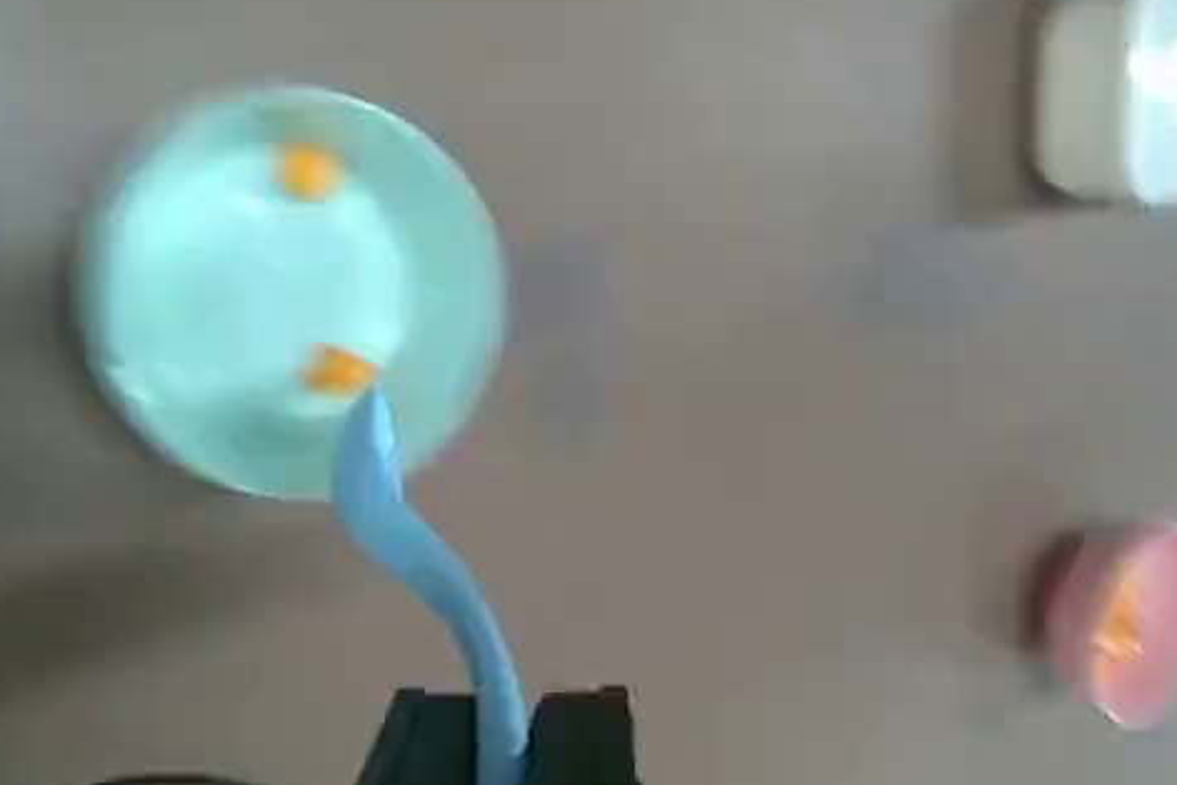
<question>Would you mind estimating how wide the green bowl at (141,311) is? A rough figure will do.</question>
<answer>~13 cm</answer>
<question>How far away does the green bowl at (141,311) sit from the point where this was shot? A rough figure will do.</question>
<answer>~28 cm</answer>
